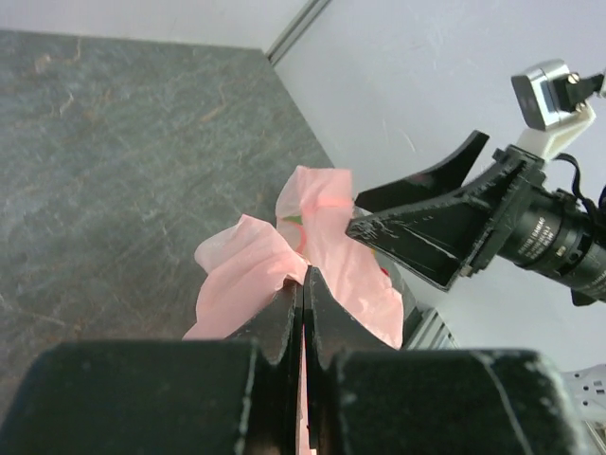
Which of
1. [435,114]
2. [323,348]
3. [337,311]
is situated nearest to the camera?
[323,348]

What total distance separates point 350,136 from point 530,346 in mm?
606

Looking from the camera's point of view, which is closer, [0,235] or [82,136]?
[0,235]

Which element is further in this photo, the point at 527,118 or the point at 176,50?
the point at 176,50

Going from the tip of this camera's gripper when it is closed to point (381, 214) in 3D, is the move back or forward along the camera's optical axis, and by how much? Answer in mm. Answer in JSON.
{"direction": "forward", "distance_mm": 108}

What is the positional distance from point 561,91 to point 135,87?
57.1 centimetres

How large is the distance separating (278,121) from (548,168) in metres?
0.528

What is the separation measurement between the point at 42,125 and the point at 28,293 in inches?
8.52

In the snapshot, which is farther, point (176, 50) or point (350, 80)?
point (350, 80)

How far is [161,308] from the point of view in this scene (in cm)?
46.4

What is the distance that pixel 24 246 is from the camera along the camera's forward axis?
39.4 centimetres

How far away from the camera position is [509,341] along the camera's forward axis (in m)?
0.811

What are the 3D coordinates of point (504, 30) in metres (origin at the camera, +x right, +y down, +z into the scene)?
(0.342, -0.346, 0.641)

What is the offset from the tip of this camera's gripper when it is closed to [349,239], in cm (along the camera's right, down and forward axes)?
(3.4, -1.1, 13.6)

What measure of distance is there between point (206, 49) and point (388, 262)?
1.954 feet

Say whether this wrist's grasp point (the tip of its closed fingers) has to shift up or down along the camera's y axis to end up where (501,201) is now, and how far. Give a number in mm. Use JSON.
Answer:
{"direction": "up", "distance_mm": 36}

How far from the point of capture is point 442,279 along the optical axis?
0.255 metres

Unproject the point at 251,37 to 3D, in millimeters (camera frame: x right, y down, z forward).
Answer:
(-124, -418, 806)

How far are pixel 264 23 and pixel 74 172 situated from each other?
53.1 cm

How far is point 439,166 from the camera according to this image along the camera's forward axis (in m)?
0.317

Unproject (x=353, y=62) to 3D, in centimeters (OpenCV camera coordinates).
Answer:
(9.9, -36.5, 80.8)

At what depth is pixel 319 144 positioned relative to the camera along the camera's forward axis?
86.5 centimetres

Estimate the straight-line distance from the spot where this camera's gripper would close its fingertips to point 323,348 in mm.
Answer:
75

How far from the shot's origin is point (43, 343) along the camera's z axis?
0.370 meters

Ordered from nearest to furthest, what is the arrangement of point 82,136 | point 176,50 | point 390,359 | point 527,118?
1. point 390,359
2. point 527,118
3. point 82,136
4. point 176,50

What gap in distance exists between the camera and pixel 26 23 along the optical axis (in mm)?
493

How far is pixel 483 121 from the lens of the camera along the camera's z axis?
0.703m
